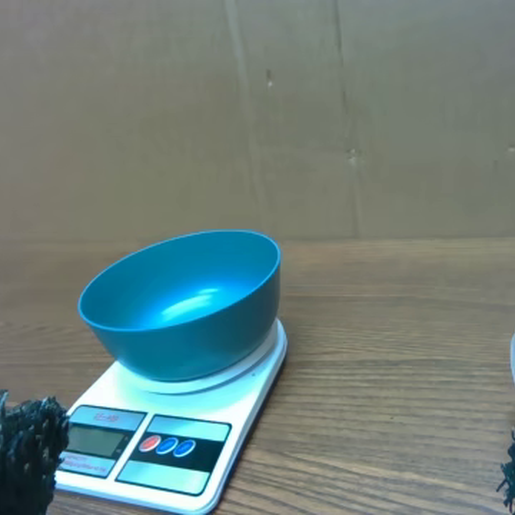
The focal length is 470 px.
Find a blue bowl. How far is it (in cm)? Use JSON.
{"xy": [178, 308], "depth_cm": 45.6}
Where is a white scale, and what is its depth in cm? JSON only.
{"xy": [159, 431], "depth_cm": 33.9}
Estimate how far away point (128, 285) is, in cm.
43.2
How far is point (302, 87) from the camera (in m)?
0.591
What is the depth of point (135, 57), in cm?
64.5
